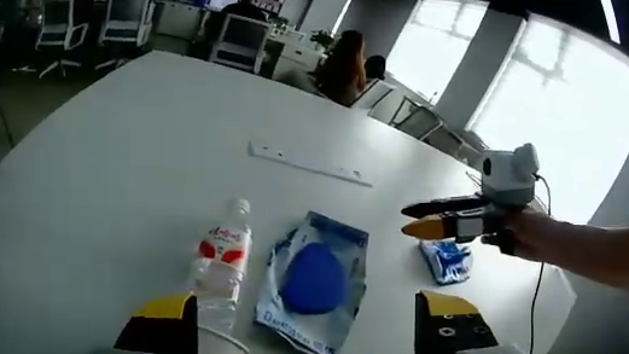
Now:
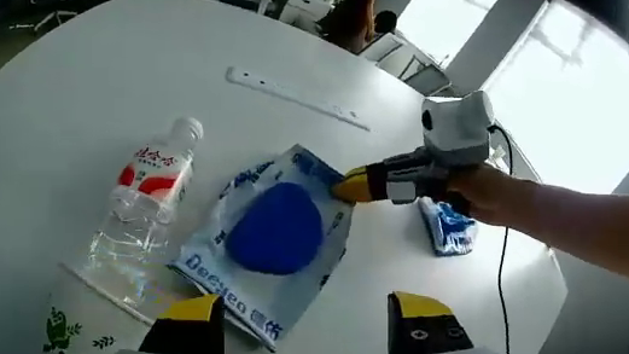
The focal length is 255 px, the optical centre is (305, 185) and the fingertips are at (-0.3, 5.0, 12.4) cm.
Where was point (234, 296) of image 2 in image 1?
[300, 333]
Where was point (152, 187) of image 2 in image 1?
[231, 258]
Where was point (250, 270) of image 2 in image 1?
[305, 313]
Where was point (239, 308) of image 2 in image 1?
[305, 341]
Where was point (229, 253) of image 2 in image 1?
[286, 304]
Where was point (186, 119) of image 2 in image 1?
[236, 199]
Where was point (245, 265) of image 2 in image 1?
[300, 310]
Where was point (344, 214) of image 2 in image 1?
[359, 259]
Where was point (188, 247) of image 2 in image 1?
[261, 305]
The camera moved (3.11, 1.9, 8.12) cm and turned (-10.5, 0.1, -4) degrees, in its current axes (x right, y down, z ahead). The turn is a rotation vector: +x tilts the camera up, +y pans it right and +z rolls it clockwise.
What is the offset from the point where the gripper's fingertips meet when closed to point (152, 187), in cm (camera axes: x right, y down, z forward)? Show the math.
Same point in image 1: (231, 258)
Lens distortion: too large to triangulate
Estimated depth ≈ 15.0 cm
Right of the camera ≈ -10.4 cm
Down from the camera ≈ 0.2 cm
Offset = (right, down, depth) - fingertips = (-10.4, 0.2, 15.0) - (-0.3, 5.0, 12.4) = (-10.1, -4.8, 2.6) cm
Between the fingers? no
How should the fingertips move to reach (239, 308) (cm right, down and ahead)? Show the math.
Same point in image 1: (305, 341)
Lens distortion: too large to triangulate
Estimated depth ≈ 16.5 cm
Right of the camera ≈ -4.8 cm
Down from the camera ≈ 9.0 cm
Offset = (right, down, depth) - fingertips = (-4.8, 9.0, 16.5) - (-0.3, 5.0, 12.4) = (-4.5, 4.0, 4.1) cm
Between the fingers? no
